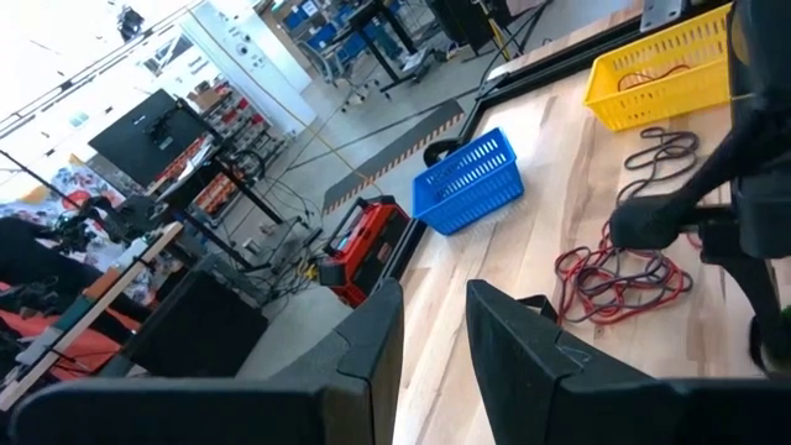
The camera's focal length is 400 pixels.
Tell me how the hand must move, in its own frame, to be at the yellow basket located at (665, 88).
27.0 centimeters to the right, 4.9 centimeters up and 34.8 centimeters forward

